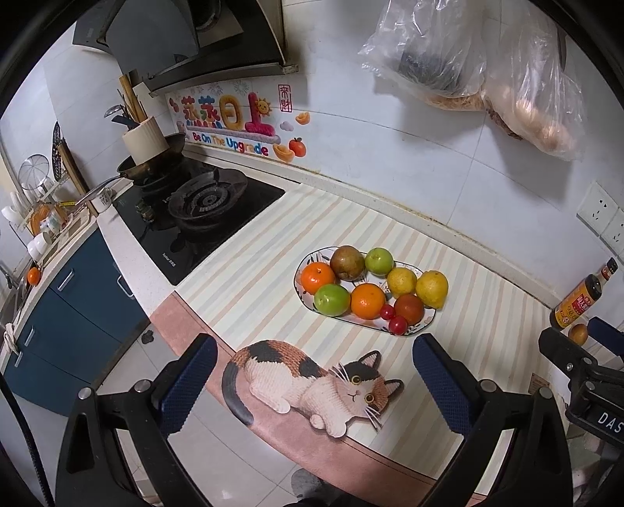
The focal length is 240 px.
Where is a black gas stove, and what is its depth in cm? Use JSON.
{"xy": [183, 213], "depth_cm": 59.5}
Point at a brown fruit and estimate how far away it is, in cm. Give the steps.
Pixel: (347, 261)
Edges: (335, 250), (360, 275)
Span in pixels = sqrt((360 - 335)**2 + (275 - 250)**2) = 35 px
Actual span ~ 6.5 cm
Depth = focal length * actual span / span in pixels = 240 * 6.5 / 35 = 44.6 cm
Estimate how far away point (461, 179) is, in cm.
40.5
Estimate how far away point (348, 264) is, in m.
0.427
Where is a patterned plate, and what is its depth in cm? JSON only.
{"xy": [371, 324], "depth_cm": 39.9}
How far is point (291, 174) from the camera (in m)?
0.692
